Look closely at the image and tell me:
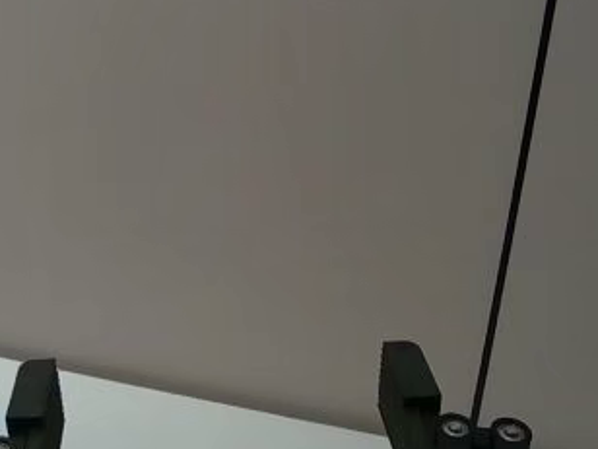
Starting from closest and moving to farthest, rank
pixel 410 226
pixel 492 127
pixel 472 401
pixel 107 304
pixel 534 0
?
pixel 534 0 < pixel 492 127 < pixel 410 226 < pixel 472 401 < pixel 107 304

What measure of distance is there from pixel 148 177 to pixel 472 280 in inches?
7.39

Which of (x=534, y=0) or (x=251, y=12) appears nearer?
(x=534, y=0)

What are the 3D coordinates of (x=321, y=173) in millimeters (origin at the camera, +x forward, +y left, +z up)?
(412, -11, 27)

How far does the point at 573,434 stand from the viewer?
0.445 meters

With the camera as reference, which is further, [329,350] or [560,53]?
[329,350]

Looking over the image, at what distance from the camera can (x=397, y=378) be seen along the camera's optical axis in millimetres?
160

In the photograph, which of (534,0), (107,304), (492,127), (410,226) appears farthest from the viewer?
(107,304)

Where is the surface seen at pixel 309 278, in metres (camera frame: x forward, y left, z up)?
(0.443, -0.005, -0.031)

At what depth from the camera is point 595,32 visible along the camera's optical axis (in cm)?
34.8

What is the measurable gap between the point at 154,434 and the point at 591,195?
275mm

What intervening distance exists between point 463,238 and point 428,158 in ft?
0.153

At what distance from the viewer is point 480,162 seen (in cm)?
38.8

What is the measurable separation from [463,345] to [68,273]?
24.6 centimetres

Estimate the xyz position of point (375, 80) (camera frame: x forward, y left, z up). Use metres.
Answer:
(0.382, -0.037, 0.071)

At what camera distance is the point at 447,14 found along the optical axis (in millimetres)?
359

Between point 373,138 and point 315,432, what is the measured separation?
185 millimetres

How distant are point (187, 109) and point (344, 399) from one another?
0.199 metres

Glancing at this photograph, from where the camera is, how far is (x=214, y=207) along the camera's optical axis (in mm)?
438

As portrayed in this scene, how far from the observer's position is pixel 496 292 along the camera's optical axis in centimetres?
41.8

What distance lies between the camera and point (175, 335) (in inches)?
19.20

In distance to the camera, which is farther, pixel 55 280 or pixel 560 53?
pixel 55 280

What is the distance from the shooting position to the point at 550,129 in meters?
0.372
